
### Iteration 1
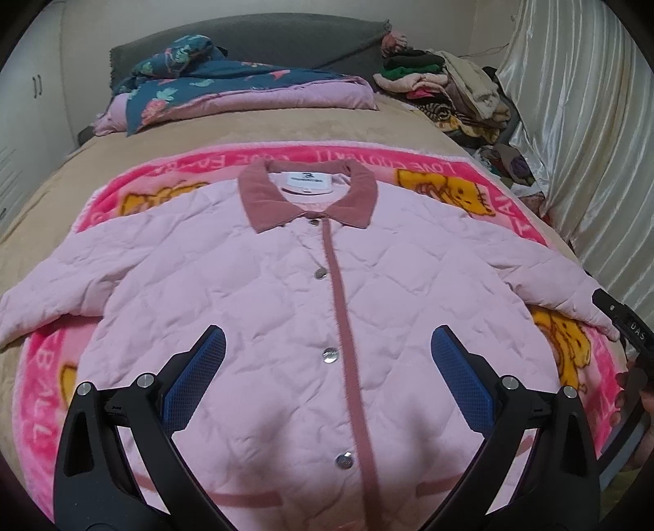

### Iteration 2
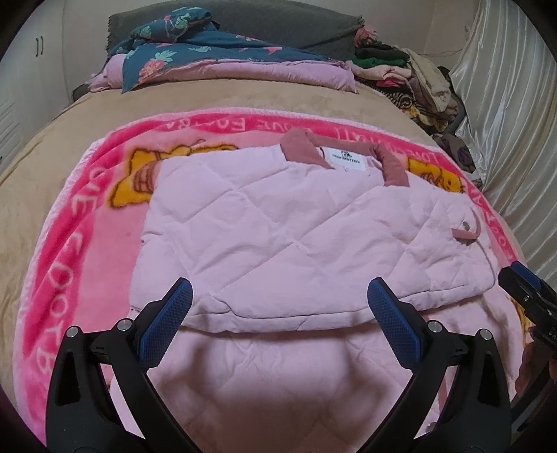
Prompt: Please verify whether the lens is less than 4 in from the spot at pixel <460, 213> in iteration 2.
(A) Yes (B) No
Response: B

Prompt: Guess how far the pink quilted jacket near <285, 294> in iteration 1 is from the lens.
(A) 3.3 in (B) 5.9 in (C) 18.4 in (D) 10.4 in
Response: D

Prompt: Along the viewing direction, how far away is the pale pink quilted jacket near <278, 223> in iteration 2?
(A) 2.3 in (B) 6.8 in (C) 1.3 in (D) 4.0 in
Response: B

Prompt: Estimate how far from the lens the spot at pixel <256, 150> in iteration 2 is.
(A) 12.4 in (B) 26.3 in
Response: A

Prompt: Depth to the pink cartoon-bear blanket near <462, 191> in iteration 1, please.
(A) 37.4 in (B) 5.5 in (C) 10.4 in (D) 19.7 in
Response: D

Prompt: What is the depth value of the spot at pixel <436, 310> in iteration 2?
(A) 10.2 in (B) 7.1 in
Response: B

